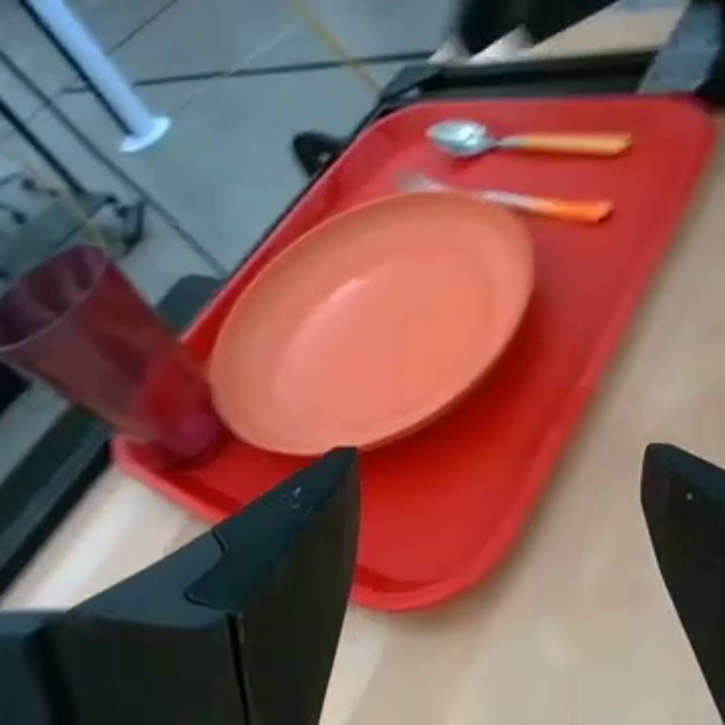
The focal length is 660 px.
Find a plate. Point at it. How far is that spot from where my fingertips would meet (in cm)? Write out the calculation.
Where the fingertips would meet: at (503, 483), depth ≈ 11.0 cm
Plate: at (373, 325), depth ≈ 50.4 cm
Ahead = object depth - fingertip depth = 50.4 - 11.0 = 39.4 cm
Right of the fingertips ≈ -6.3 cm
Down from the fingertips ≈ -5.3 cm
Distance = √(ahead² + right² + down²) = √(39.4² + (-6.3)² + (-5.3)²) = 40.3 cm
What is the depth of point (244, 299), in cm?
52.6
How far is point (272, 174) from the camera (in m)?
2.813
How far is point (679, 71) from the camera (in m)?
0.542
